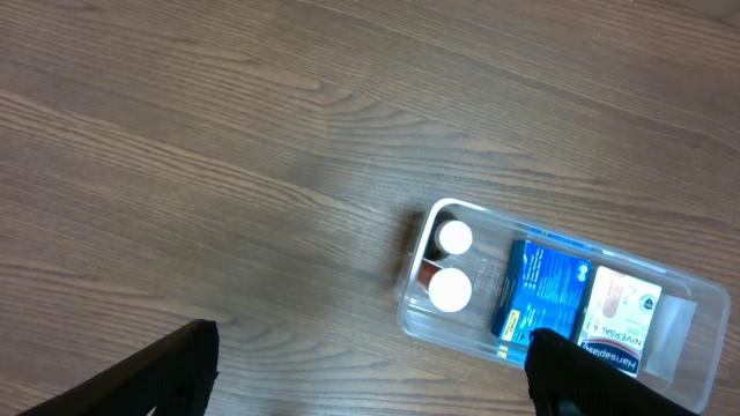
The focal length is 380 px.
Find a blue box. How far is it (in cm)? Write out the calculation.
Position in the image: (546, 281)
Edge pixels: (526, 346), (554, 249)
Apparent size = √((554 - 526)² + (346 - 249)²) = 101 px
Actual size ≈ 11.1 cm
Distance = focal length × actual size / apparent size = 380 × 11.1 / 101 = 41.8 cm
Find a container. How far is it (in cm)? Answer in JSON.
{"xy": [687, 335], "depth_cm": 46.8}
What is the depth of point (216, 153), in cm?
41.7
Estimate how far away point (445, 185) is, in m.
0.444
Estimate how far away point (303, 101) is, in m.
0.429
